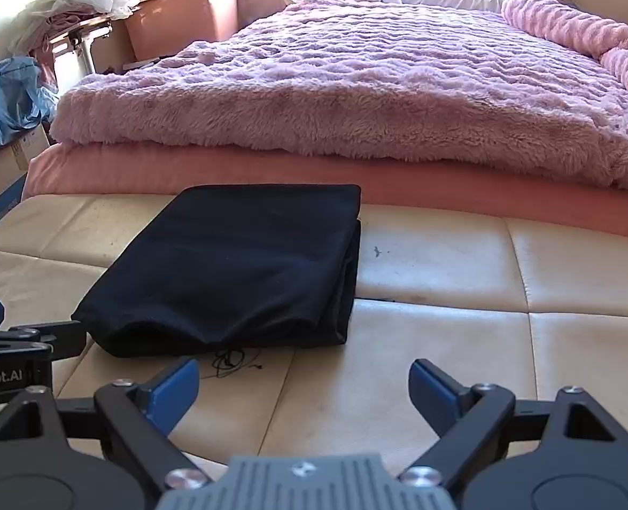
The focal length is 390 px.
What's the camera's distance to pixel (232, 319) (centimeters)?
31.3cm

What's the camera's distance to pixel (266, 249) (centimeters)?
37.4cm

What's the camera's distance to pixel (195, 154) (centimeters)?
57.6cm

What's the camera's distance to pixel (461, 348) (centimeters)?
30.9cm

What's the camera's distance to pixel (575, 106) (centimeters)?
48.3cm

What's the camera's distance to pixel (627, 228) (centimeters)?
40.9cm

